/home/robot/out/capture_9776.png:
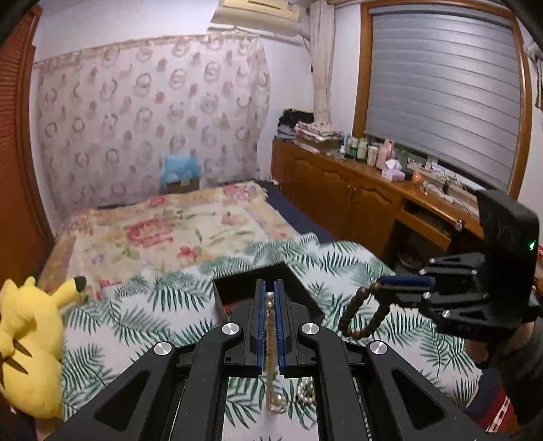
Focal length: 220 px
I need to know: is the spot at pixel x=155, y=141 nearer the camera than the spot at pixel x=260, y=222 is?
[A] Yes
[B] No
B

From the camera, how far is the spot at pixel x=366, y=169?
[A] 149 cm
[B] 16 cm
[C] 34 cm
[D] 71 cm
A

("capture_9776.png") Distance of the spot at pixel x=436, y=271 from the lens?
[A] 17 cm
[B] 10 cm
A

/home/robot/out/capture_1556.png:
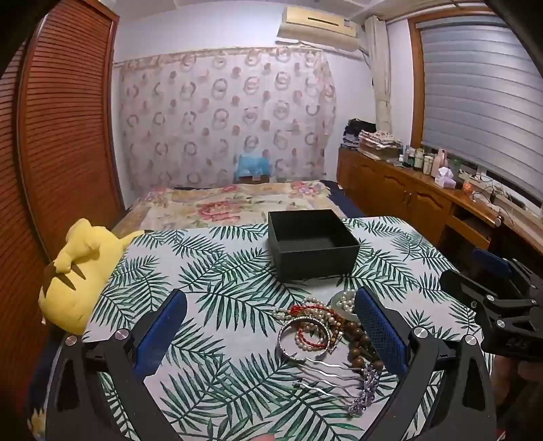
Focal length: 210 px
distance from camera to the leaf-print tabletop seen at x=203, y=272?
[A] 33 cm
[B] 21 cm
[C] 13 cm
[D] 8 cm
A

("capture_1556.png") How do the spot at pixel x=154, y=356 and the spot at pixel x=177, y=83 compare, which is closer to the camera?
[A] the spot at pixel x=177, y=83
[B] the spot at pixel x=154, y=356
B

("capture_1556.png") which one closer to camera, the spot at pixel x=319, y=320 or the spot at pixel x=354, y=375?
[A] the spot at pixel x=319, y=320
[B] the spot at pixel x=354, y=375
B

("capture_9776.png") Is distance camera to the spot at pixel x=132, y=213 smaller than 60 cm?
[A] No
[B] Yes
A

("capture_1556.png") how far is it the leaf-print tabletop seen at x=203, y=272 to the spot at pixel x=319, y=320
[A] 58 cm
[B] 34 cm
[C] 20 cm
C

